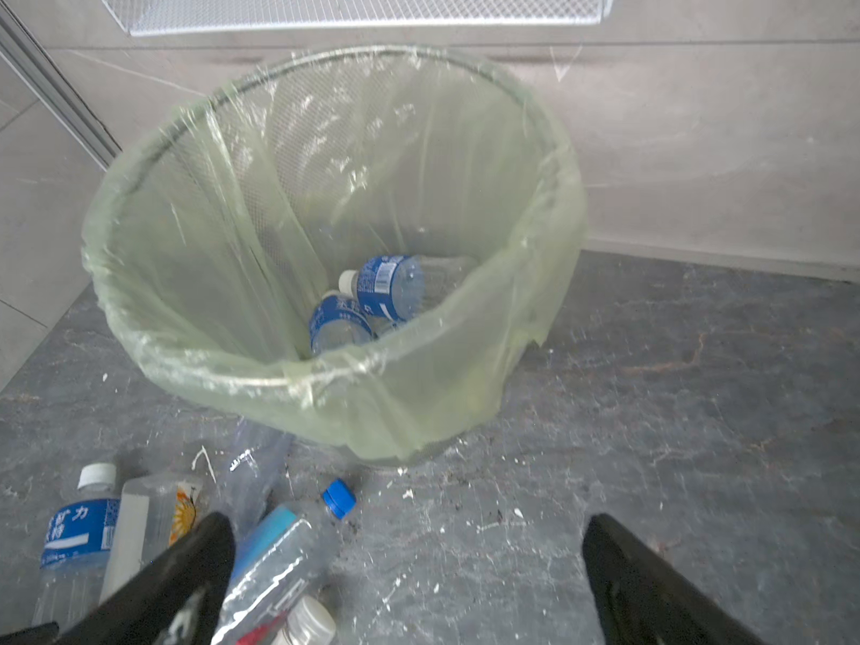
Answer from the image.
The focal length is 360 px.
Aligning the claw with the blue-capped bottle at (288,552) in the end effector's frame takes 4in left and 9in down.
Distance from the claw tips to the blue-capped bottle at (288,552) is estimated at 11in.
